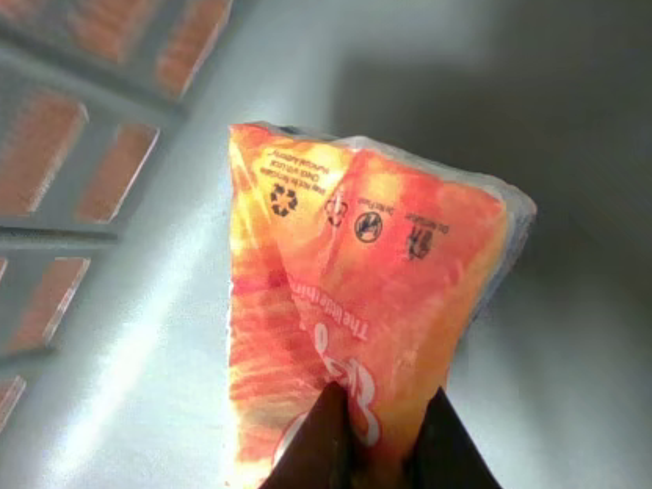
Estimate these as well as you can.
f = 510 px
the point at x=555, y=182 or the point at x=455, y=452 nearer to camera
A: the point at x=555, y=182
B: the point at x=455, y=452
B: the point at x=455, y=452
How far into the scene is the point at x=257, y=358, counting from the camera?
A: 0.095 metres
B: 0.049 metres
C: 0.357 metres
D: 0.184 metres
A: 0.095 metres
Camera-to-point at x=18, y=287 range?
A: 0.055 metres
B: 0.084 metres
C: 0.036 metres
D: 0.127 metres
D: 0.127 metres
what is distance of the point at x=613, y=475 to the camera
A: 0.191 metres
B: 0.062 metres
C: 0.090 metres
D: 0.131 metres
D: 0.131 metres
